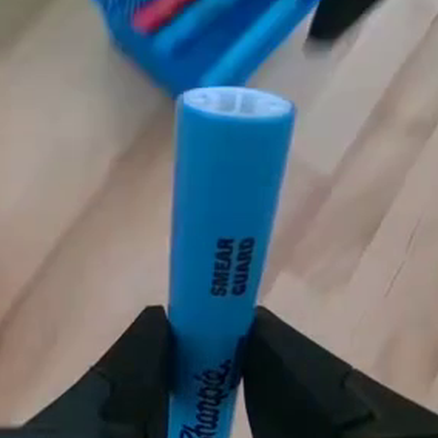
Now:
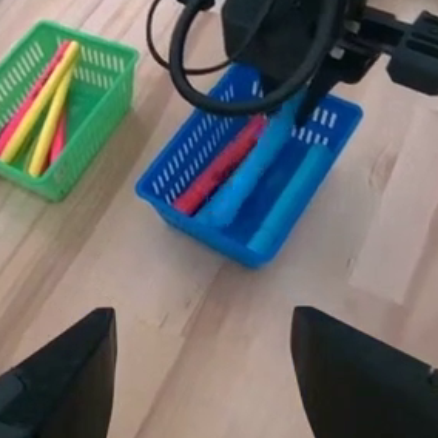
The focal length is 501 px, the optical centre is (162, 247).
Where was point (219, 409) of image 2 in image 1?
[138, 245]
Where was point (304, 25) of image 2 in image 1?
out of view
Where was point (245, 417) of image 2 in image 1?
[162, 256]
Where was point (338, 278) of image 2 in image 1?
hidden
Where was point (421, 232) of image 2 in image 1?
[365, 110]
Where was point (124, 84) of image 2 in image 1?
out of view
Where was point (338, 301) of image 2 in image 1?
hidden
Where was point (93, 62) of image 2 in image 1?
out of view
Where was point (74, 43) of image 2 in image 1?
out of view
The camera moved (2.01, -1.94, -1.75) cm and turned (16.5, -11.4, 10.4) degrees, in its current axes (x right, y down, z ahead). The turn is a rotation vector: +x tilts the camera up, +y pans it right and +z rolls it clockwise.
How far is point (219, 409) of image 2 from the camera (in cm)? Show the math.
Match in image 1: (138, 245)
Lens distortion: small
Without the rotation = (138, 245) rotated by (-16.5, 11.4, -10.4) degrees = (253, 389)
Parallax in x = 253 − 219 = 34 px
Pixels from centre = 253 − 162 = 91 px
Depth = (focal length × move right − pixels from centre × move ahead) / parallax = (501 × 2.01 − 91 × (-1.75)) / 34 = (1007.01 − (-159.25)) / 34 = 1166.26 / 34 = 34.3 cm
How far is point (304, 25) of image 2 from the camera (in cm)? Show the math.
Match in image 1: out of view, so can't triangulate
Depth by eye ≈ 25.9 cm
